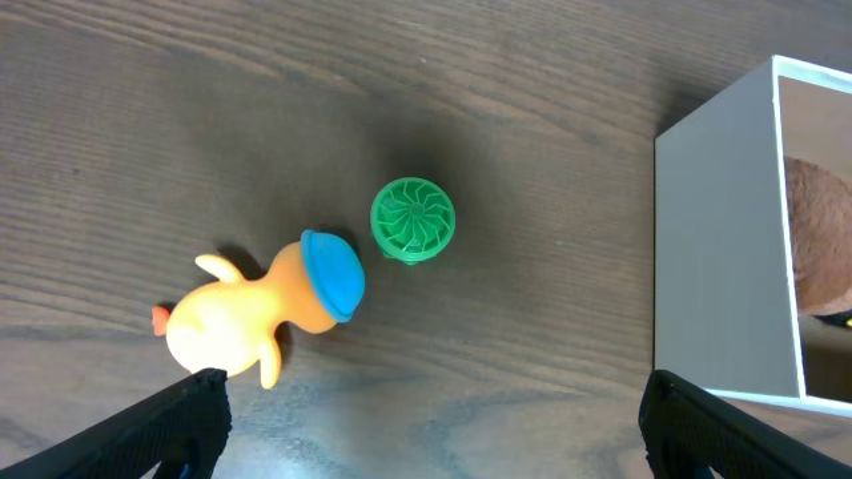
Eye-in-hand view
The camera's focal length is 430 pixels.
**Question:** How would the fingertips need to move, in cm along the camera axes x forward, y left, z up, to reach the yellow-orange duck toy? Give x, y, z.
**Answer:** (11.5, 10.1, -0.8)

